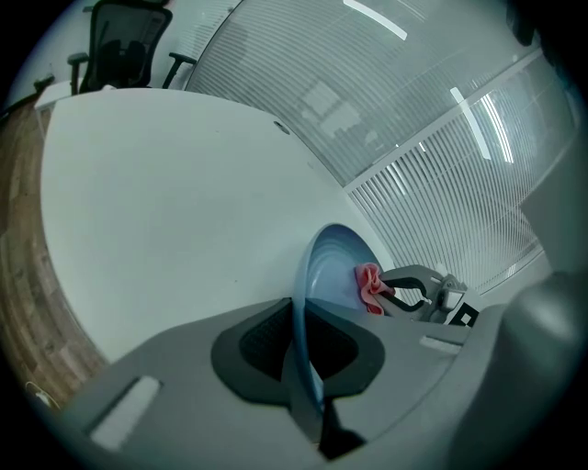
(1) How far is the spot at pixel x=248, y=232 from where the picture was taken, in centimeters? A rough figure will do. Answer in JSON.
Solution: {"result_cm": 12}
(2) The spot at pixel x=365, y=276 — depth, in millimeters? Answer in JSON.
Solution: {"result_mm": 186}
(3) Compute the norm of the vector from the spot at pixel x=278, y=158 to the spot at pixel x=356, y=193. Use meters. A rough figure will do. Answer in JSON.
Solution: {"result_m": 0.39}
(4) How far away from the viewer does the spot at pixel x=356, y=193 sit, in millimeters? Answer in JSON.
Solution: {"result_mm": 512}
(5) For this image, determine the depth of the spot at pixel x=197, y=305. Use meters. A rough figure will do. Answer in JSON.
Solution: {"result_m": 0.07}
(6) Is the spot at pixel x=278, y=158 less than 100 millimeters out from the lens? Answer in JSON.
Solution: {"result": false}
